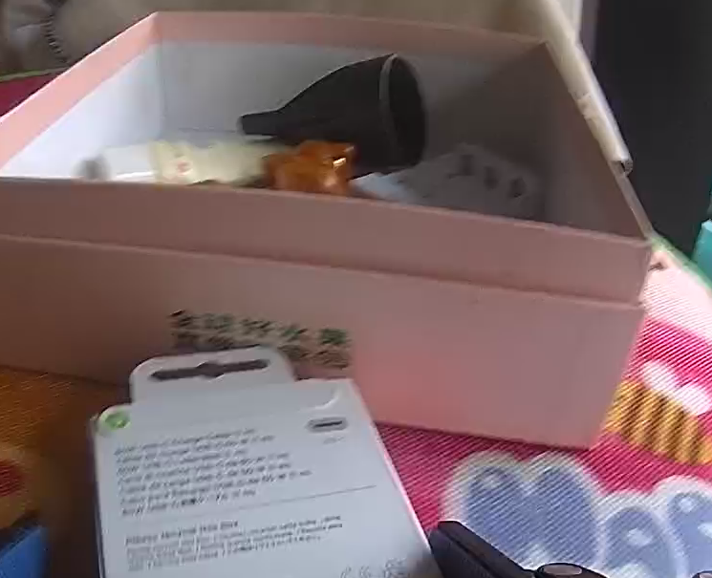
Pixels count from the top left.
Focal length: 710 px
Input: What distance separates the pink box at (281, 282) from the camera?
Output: The pink box at (281, 282) has a depth from the camera of 17.6 centimeters.
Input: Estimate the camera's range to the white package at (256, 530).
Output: The z-distance from the camera to the white package at (256, 530) is 12.0 centimeters.
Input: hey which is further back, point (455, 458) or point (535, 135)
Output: From the camera's viewpoint, the farther of point (455, 458) and point (535, 135) is point (535, 135).
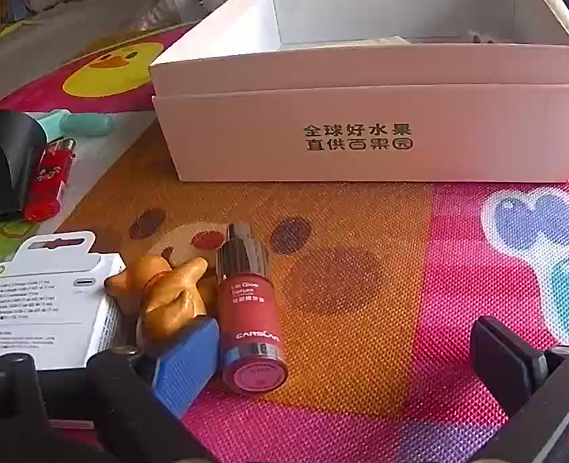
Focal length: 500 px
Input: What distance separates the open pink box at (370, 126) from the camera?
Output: The open pink box at (370, 126) has a depth from the camera of 21.5 centimeters.
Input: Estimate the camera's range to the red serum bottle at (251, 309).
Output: The z-distance from the camera to the red serum bottle at (251, 309) is 15.5 centimeters.
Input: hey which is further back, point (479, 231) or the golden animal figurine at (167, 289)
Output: From the camera's viewpoint, the farther of point (479, 231) and the golden animal figurine at (167, 289) is point (479, 231).
